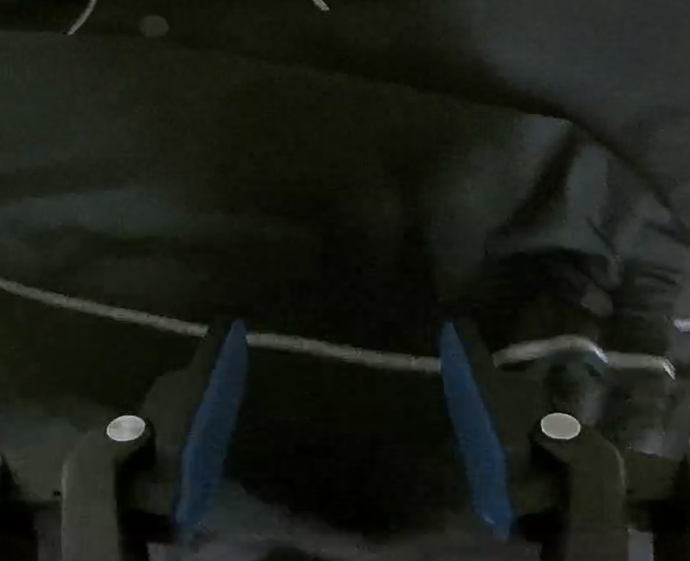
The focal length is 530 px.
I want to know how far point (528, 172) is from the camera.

16cm

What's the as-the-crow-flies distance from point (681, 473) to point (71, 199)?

18cm

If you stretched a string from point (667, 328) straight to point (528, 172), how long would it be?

8cm

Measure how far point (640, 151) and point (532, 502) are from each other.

15cm

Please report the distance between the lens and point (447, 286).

16cm

